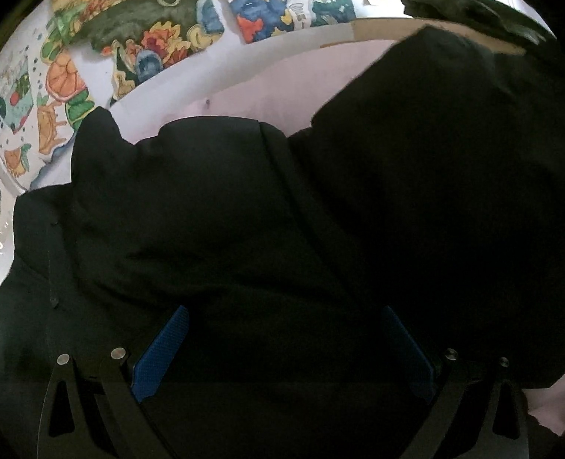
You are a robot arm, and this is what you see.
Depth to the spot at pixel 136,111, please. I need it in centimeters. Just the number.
29.2
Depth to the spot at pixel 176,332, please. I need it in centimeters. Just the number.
8.8
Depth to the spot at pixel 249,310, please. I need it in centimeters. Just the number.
10.1
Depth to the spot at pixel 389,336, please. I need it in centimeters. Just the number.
9.0
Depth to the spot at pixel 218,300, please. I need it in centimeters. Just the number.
10.3
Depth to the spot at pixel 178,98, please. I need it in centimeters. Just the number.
31.3
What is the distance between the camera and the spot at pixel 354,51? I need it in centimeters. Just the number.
18.2
